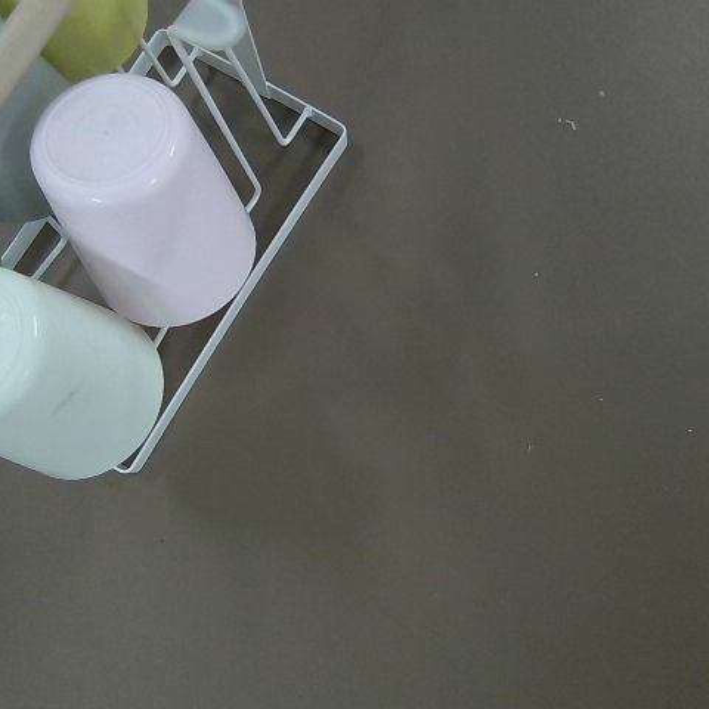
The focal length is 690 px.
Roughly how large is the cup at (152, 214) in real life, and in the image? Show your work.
True span ~ 10.1 cm
Opposite edges: (76, 85), (210, 313)
Span in pixels = sqrt((210 - 76)**2 + (313 - 85)**2) = 264 px
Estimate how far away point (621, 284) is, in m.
0.378
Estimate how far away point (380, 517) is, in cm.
36.5
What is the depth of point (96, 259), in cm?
26.0
